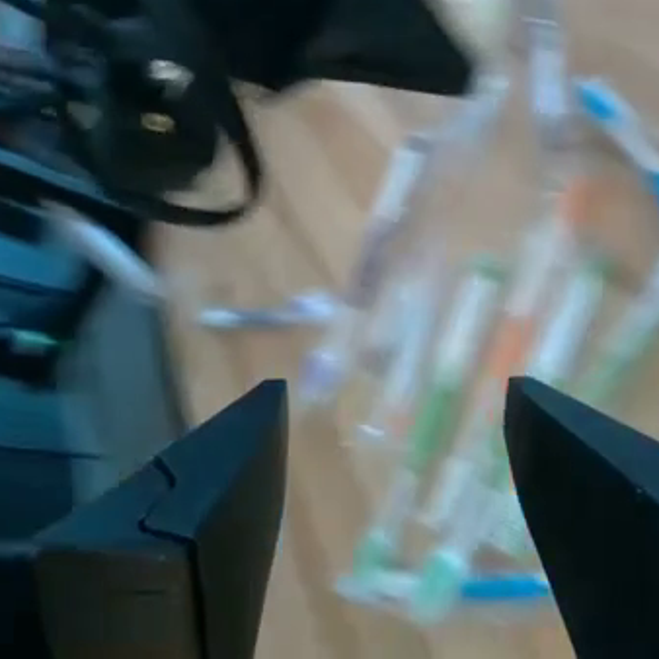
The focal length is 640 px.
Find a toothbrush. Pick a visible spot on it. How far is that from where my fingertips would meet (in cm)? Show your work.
Where the fingertips would meet: pixel (410, 410), depth: about 10.9 cm
Toothbrush: pixel (472, 314), depth: about 34.0 cm
Forward = object depth - fingertip depth = 34.0 - 10.9 = 23.1 cm
Right of the fingertips: about 5.6 cm
Down from the fingertips: about -1.2 cm
Straight-line distance = sqrt(forward^2 + right^2 + down^2) = sqrt(23.1^2 + 5.6^2 + (-1.2)^2) = 23.8 cm
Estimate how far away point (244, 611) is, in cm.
7.8
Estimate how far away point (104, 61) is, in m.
0.164
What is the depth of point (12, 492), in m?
2.286
